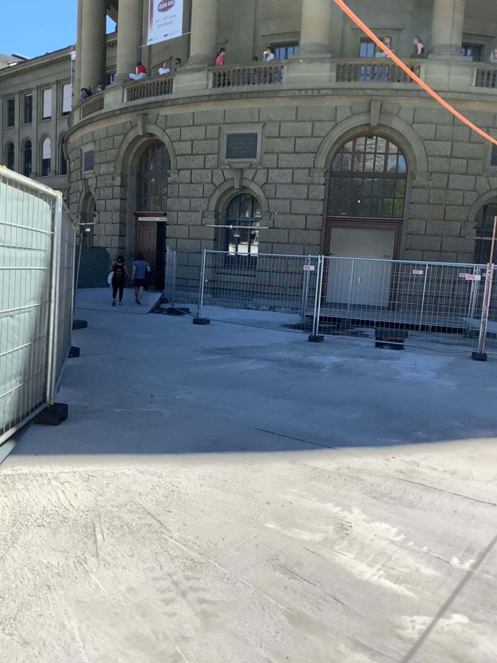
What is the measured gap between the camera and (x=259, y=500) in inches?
139

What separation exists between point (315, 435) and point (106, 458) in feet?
6.11

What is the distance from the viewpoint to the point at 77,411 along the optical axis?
4.81 m

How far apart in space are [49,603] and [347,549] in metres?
1.52

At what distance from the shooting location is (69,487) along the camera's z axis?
3471 mm

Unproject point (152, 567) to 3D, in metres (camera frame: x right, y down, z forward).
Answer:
(-0.47, 1.14, 2.64)

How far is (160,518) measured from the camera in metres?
3.15

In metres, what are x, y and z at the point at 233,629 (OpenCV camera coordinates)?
(-0.07, 1.23, 2.26)

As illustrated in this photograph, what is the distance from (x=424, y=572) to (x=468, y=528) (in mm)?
698

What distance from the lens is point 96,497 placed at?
132 inches

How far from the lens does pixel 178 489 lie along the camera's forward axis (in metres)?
3.58

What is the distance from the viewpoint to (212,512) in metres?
3.28

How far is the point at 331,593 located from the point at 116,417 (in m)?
2.77

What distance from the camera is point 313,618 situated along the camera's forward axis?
7.76 ft

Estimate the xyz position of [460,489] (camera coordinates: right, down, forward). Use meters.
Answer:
(1.51, 1.14, 3.93)

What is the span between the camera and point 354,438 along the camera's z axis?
492cm
